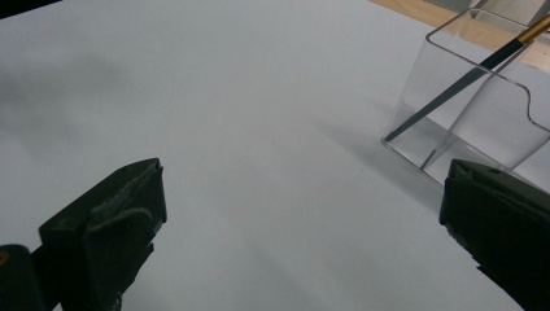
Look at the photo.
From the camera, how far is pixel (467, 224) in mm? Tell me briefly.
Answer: Roughly 75 mm from the viewpoint.
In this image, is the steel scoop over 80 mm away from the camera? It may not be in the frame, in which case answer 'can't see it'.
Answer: can't see it
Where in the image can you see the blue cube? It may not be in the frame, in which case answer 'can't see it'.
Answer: can't see it
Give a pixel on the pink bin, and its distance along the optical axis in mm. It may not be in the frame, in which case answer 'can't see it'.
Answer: can't see it
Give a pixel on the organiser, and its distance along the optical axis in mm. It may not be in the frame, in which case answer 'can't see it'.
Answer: (484, 119), 168 mm
